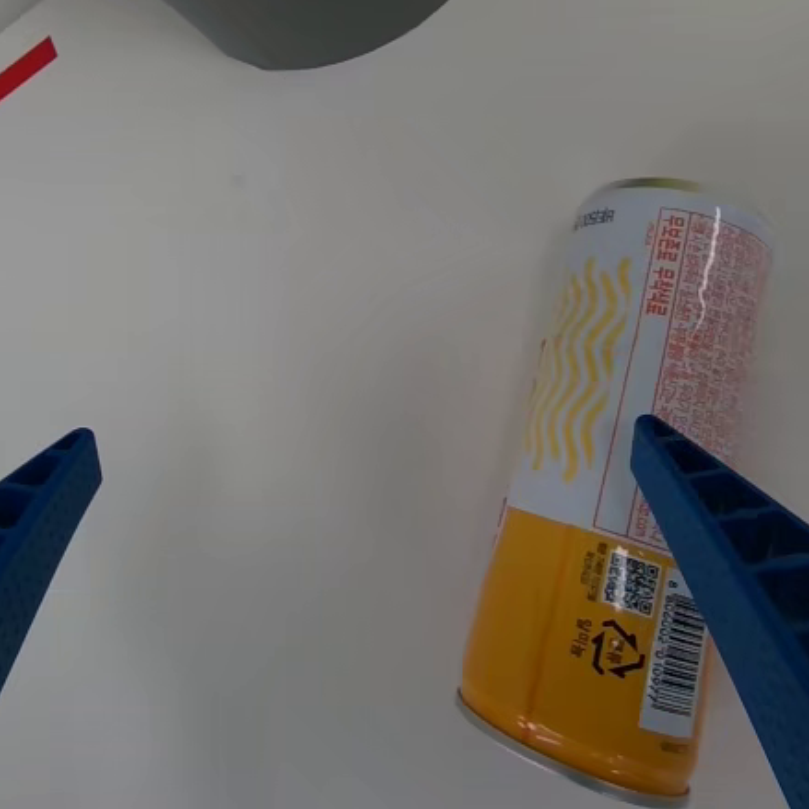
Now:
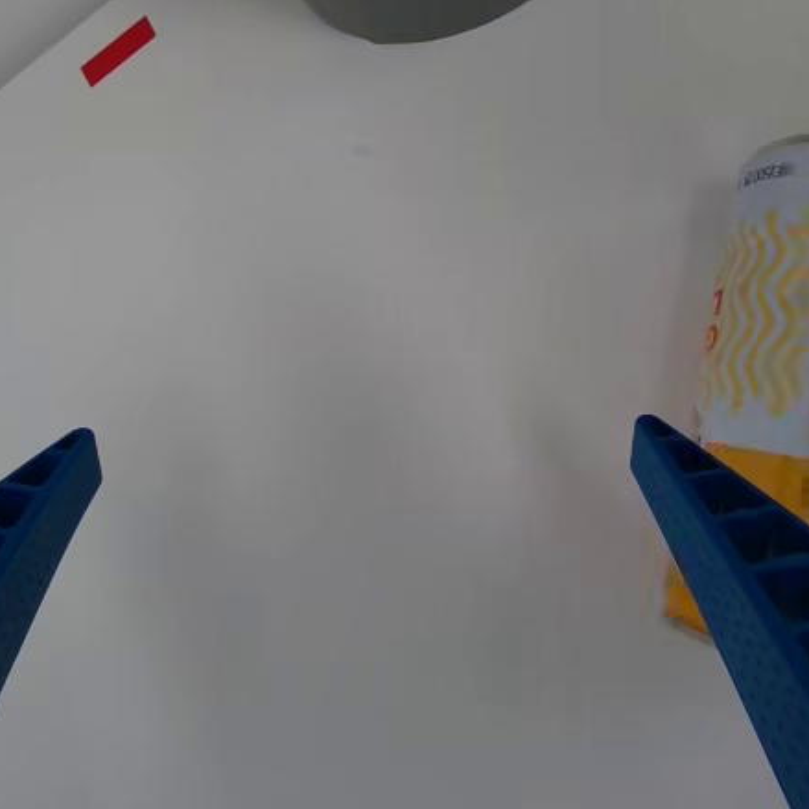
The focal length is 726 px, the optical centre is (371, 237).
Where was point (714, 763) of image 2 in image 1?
out of view
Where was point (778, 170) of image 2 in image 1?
[601, 215]
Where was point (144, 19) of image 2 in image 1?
[47, 39]
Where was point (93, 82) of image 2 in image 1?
out of view
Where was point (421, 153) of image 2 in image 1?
[292, 184]
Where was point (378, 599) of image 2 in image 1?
[207, 654]
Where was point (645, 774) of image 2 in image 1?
out of view
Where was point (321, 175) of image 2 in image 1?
[196, 205]
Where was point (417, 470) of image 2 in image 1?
[257, 517]
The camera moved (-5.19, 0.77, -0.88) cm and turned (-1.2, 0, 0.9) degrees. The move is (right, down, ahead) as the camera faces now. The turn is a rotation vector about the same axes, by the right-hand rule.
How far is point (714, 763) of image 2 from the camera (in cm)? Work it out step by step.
Same point in image 1: out of view, so can't triangulate
Depth ≈ 19.1 cm
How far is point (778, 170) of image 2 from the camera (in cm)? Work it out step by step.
Same point in image 1: (601, 215)
Lens distortion: small
With the camera's turn undone = (601, 215) rotated by (1.2, 0, -0.9) degrees = (601, 196)
Shift in x = 601 - 778 = -177 px
Pixels from centre = 601 - 371 = 230 px
Depth = (focal length * move right - pixels from centre * move ahead) / shift = (726 * (-5.19) - 230 * (-0.88)) / (-177) = (-3767.94 - (-202.4)) / (-177) = -3565.54 / (-177) = 20.1 cm
